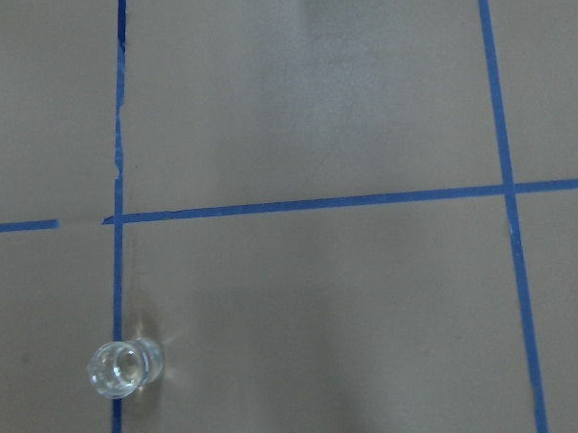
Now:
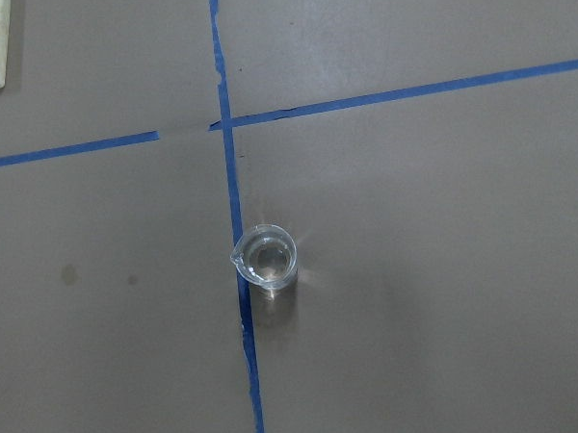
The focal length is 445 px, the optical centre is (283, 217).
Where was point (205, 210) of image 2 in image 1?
[91, 302]
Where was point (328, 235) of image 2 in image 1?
[198, 336]
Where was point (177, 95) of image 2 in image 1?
[77, 186]
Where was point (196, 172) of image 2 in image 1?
[86, 264]
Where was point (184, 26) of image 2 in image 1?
[91, 116]
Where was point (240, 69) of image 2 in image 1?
[137, 165]
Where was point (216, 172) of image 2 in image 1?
[104, 266]
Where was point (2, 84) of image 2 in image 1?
out of view
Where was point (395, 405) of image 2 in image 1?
out of view
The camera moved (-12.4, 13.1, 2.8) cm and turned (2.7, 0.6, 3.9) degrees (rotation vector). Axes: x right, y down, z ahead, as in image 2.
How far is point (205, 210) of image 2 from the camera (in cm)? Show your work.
Same point in image 1: (91, 302)
Lens distortion: small
Corrected for the turn = (91, 302) rotated by (-2.7, -0.6, -3.9) degrees = (90, 338)
Disparity in y = 338 - 210 = 128 px
Pixels from centre = 338 - 217 = 121 px
Depth = (focal length * move down - pixels from centre * move ahead) / disparity = (445 * 13.1 - 121 * 2.8) / 128 = (5829.5 - 338.8) / 128 = 5490.7 / 128 = 42.9 cm
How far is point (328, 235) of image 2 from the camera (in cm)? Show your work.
Same point in image 1: (198, 336)
Lens distortion: small
Corrected for the turn = (198, 336) rotated by (-2.7, -0.6, -3.9) degrees = (201, 365)
Disparity in y = 365 - 235 = 130 px
Pixels from centre = 365 - 217 = 148 px
Depth = (focal length * move down - pixels from centre * move ahead) / disparity = (445 * 13.1 - 148 * 2.8) / 130 = (5829.5 - 414.4) / 130 = 5415.1 / 130 = 41.7 cm
